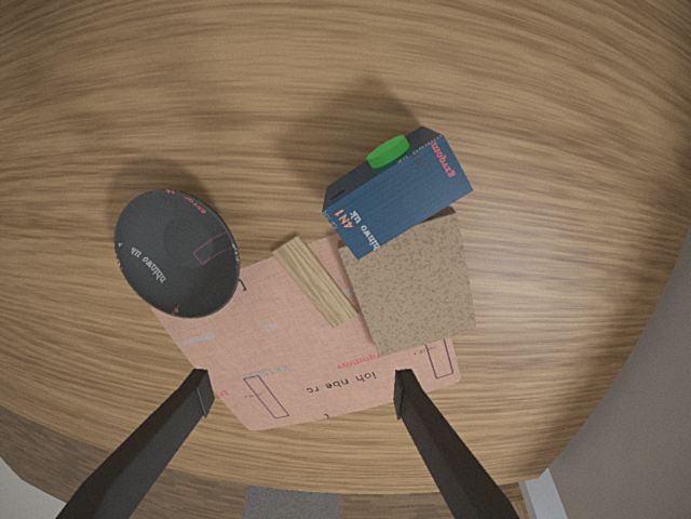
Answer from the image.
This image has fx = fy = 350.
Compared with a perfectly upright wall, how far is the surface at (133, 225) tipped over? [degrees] around 43 deg
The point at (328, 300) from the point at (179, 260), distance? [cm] around 15 cm
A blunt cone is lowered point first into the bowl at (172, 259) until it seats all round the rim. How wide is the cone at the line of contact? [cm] around 12 cm
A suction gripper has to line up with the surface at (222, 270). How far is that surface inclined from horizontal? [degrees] around 37 deg
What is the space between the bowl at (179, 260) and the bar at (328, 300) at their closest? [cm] around 3 cm
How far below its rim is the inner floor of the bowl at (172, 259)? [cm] around 3 cm
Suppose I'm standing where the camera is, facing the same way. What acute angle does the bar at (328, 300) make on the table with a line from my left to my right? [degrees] around 57 deg
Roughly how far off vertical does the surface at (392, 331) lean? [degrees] around 90 deg
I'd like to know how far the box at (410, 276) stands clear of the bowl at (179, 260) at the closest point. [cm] around 8 cm
